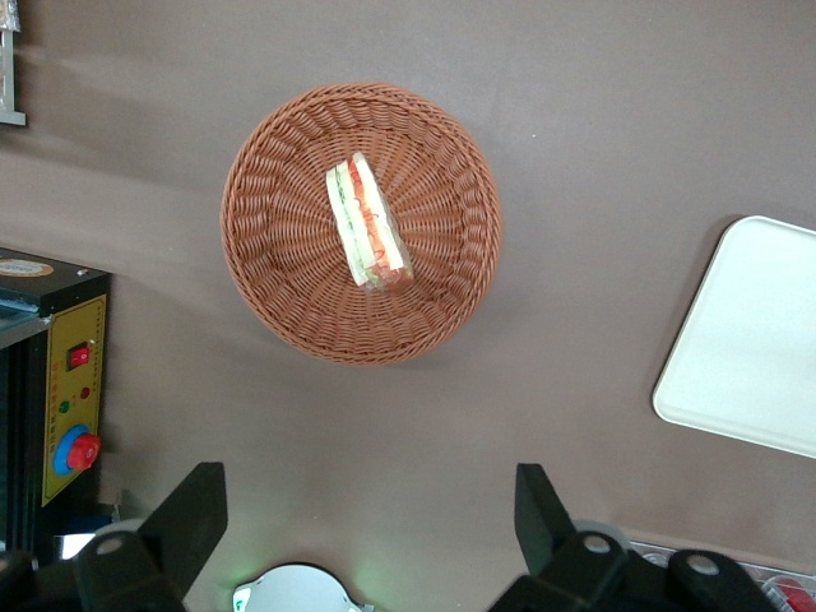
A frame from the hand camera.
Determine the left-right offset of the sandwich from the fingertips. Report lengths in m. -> left by 0.028
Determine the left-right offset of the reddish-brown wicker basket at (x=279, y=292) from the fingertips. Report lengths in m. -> left by 0.136
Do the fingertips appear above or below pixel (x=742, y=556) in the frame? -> Above
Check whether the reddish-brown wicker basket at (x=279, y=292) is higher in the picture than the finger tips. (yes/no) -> Yes
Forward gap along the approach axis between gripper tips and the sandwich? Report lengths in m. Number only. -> 0.326
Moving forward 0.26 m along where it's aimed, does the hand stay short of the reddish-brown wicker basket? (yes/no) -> Yes
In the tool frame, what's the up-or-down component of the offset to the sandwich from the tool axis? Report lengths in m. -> up by 0.079
